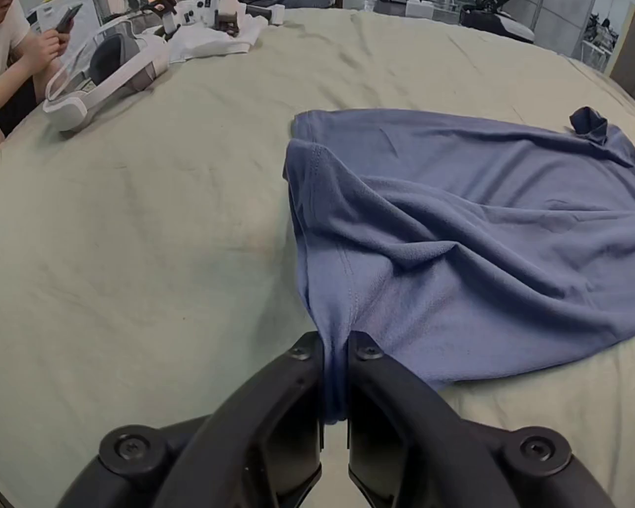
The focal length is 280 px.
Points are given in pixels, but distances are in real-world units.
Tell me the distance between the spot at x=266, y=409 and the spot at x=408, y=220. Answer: ~13.6 cm.
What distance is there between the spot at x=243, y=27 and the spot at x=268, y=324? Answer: ~60.8 cm.
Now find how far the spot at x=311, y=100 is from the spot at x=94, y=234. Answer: ~29.0 cm.
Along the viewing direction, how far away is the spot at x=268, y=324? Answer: ~17.9 cm.
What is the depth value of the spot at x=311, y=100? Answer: ~30.9 cm.
